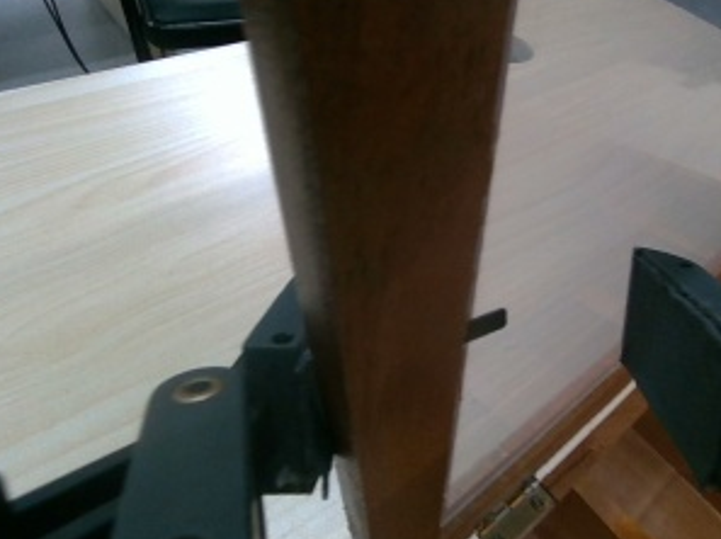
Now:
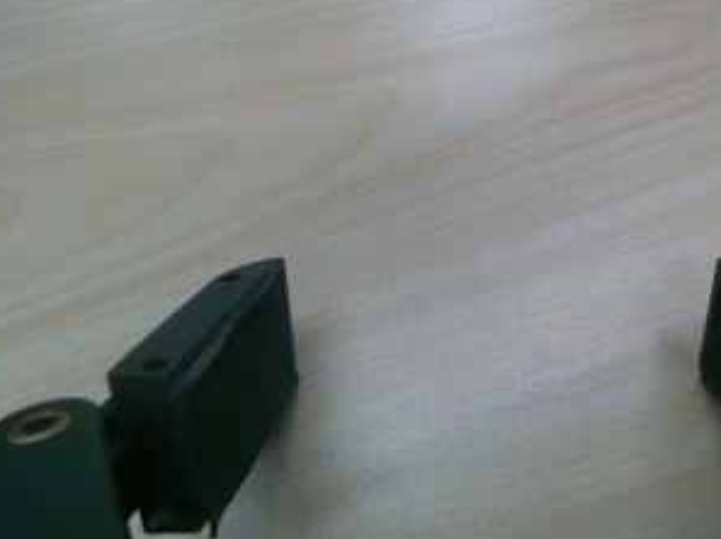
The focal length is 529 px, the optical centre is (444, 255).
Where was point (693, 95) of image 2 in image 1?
out of view
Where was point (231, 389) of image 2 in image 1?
on the gripper
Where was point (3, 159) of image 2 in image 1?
out of view
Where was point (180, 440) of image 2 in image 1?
on the gripper
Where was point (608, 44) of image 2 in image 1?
out of view
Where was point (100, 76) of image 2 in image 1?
out of view
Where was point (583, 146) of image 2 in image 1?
out of view
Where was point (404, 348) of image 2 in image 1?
out of view
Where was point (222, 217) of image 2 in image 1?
out of view
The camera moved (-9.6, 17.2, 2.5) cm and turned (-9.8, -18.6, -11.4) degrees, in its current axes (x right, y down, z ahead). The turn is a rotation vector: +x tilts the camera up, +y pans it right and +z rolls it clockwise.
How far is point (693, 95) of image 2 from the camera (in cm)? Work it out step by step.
Same point in image 1: out of view, so can't triangulate
Depth ≈ 14.1 cm
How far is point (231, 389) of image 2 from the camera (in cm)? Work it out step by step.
Same point in image 1: it moves with the camera, so can't triangulate
Depth ≈ 6.9 cm
